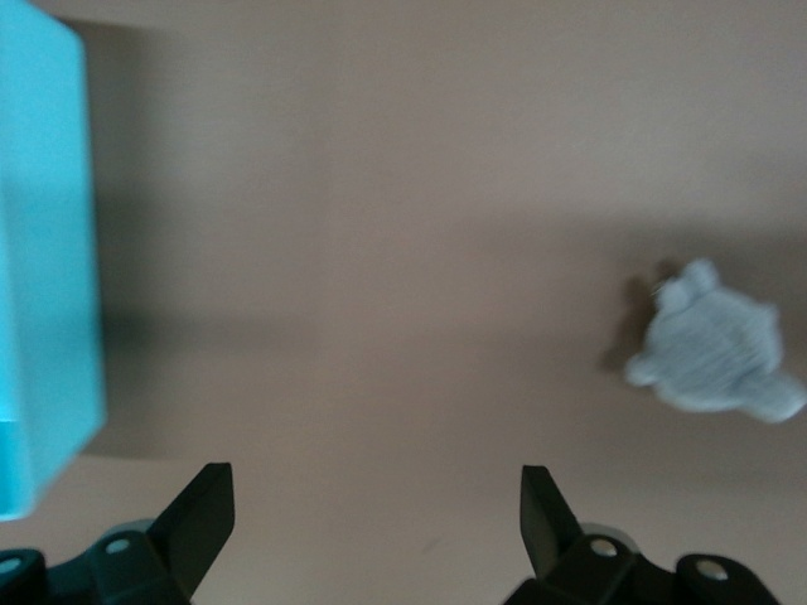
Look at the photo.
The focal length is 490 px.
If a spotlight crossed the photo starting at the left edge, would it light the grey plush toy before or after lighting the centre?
after
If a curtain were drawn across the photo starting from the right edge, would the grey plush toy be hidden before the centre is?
yes
